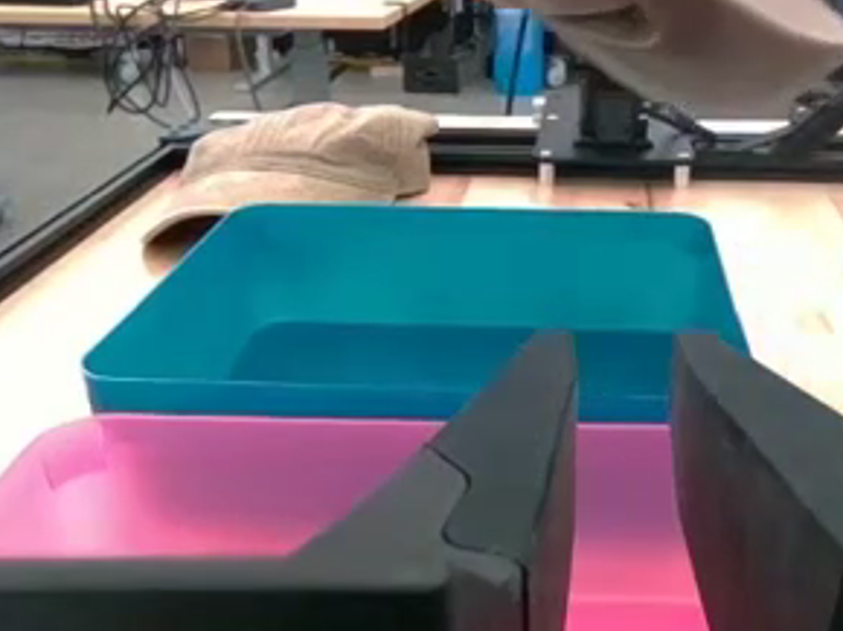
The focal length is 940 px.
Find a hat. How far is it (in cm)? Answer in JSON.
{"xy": [321, 152], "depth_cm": 67.2}
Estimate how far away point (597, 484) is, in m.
0.323
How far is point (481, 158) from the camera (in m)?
0.790
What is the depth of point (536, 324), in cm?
52.7
